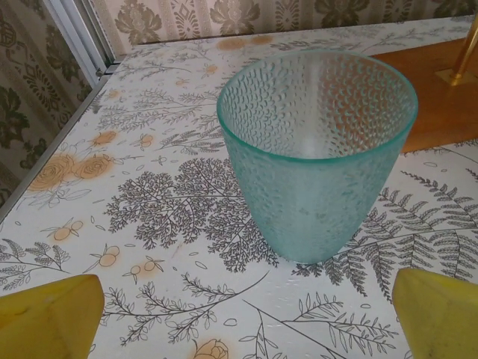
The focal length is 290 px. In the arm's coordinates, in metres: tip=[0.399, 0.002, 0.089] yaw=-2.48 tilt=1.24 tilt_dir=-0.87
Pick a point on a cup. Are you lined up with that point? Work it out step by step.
Cup: pixel (318, 150)
Where the gripper would land, going straight down: (263, 349)
Offset right in the image ≈ 0.041 m
Offset up in the image ≈ 0.093 m
Image right, in the arm's axes = (cos(yaw), sin(yaw)) = (cos(-2.48), sin(-2.48)) = (-0.789, -0.614)
Image up, in the arm's axes = (-sin(yaw), cos(yaw)) = (0.614, -0.789)
Move = offset right × image right + offset up × image up = 0.041 × (-0.789, -0.614) + 0.093 × (0.614, -0.789) = (0.025, -0.099) m
Target = tip + move = (0.399, 0.002) + (0.025, -0.099) = (0.424, -0.097) m
Length of the move = √(0.025² + (-0.099)²) = 0.102 m
Lined up (within 0.02 m)? 0.102 ≥ 0.02, so no
